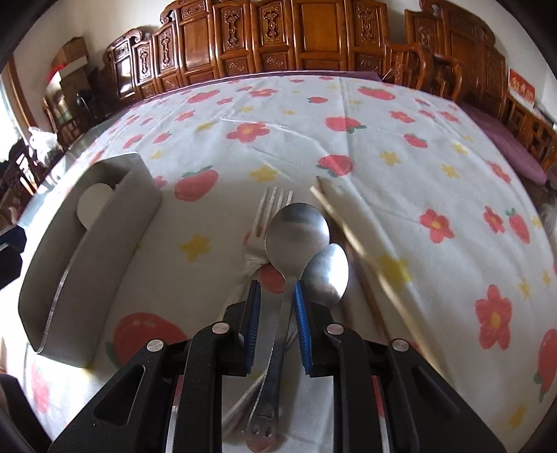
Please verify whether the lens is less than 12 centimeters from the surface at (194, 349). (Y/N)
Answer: Y
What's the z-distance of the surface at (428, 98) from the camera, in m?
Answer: approximately 0.33 meters
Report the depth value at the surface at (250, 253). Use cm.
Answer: approximately 15 centimeters
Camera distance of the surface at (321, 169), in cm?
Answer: approximately 20 centimeters
